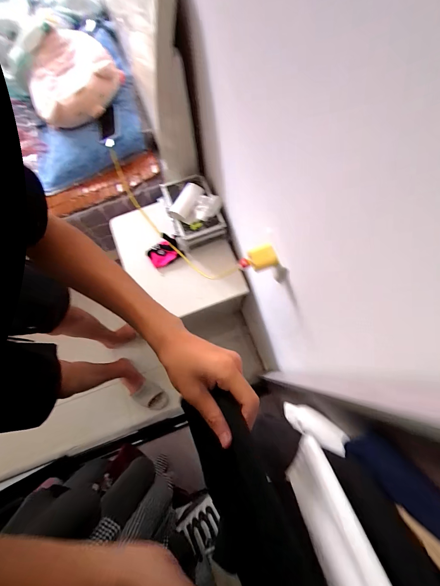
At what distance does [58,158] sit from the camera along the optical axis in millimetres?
953

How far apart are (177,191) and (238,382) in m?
0.749

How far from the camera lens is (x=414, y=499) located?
0.837 ft

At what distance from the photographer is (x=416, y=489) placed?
10.13 inches

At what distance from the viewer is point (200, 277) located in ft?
2.938

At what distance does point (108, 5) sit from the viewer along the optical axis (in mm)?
949

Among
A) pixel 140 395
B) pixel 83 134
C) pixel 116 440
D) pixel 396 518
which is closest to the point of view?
pixel 396 518

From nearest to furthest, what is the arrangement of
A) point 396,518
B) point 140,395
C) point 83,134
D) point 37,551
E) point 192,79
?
1. point 396,518
2. point 37,551
3. point 192,79
4. point 83,134
5. point 140,395

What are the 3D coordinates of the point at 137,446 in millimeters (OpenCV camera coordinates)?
(-331, 615, 1069)

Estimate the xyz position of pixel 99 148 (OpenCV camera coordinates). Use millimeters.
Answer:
(-411, -493, 910)

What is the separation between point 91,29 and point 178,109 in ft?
1.927

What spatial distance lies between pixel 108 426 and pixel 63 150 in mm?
1067

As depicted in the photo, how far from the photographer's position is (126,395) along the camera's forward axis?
119.8 centimetres

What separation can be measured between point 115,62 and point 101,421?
1365 millimetres

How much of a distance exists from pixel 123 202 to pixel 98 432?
90.7cm

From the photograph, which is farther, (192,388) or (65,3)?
(65,3)

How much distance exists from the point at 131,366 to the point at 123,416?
0.674 ft

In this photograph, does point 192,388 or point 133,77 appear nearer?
point 192,388

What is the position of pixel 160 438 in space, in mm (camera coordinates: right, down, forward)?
(-243, 592, 1090)

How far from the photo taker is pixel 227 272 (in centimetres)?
90.9

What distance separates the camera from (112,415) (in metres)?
1.126

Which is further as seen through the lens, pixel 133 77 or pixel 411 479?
pixel 133 77

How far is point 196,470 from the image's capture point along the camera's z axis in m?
1.066
